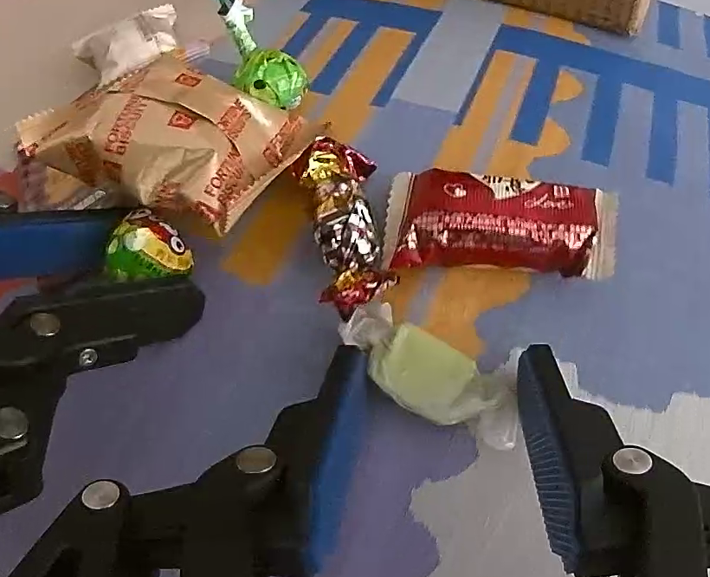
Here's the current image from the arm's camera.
Camera-to-point <94, 35> range? No need to be exact. Spell it out.
Answer: nineteen centimetres
Is point <31, 25> at a shallower depth than point <703, 394>? Answer yes or no.
Answer: no
How far from the camera would you say point <501, 325> is? No need to be exact. Spell it out.
Answer: thirteen centimetres
Is it point <584, 371> or point <674, 88> that's closer to the camera?
Answer: point <584, 371>
In this image, is point <246, 333> over 6 centimetres away from the camera? Answer yes or no.
Answer: yes
